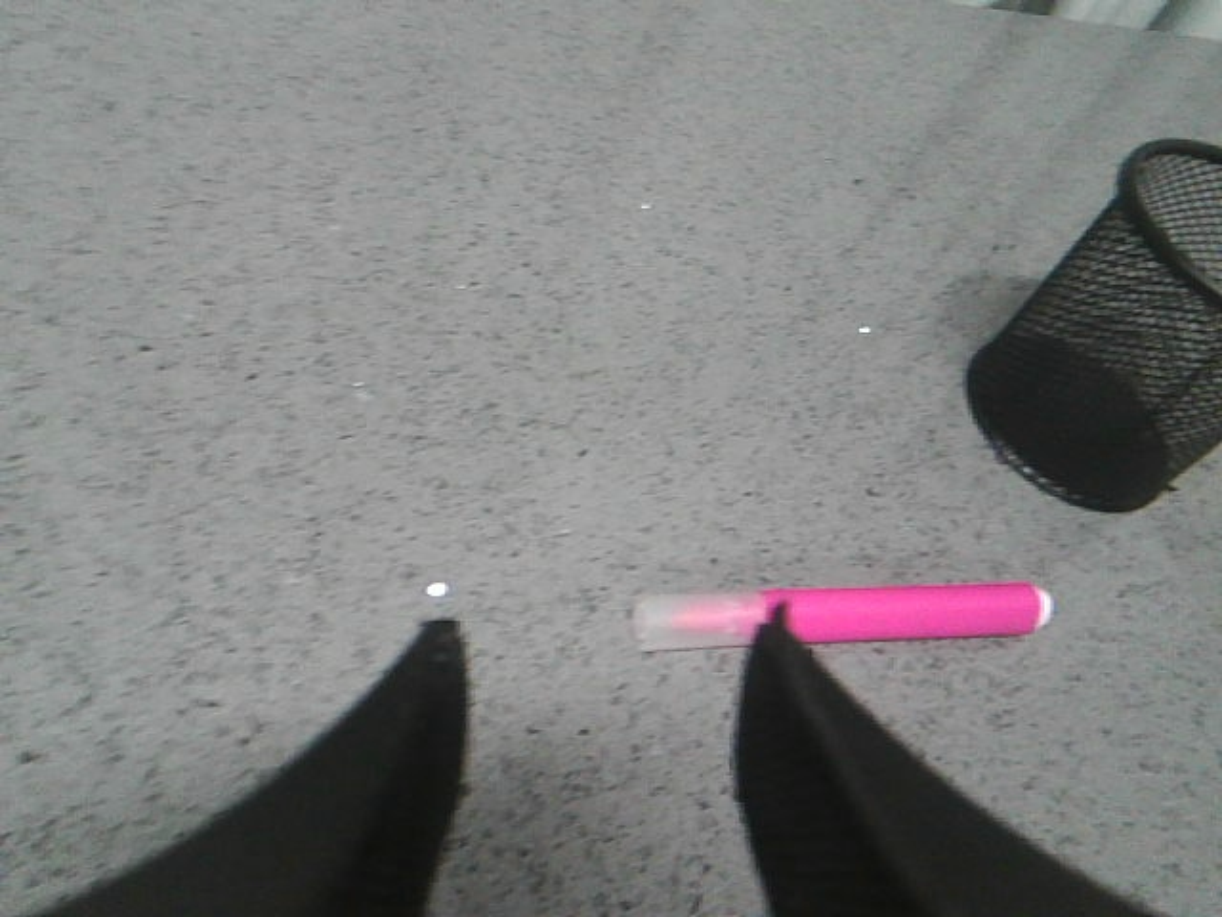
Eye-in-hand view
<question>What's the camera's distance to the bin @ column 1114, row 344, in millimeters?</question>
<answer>Depth: 296mm.</answer>
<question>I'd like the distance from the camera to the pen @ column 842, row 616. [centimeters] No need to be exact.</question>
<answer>27cm or so.</answer>
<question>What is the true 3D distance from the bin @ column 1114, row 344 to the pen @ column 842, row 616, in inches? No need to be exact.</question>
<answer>About 5in apart.</answer>
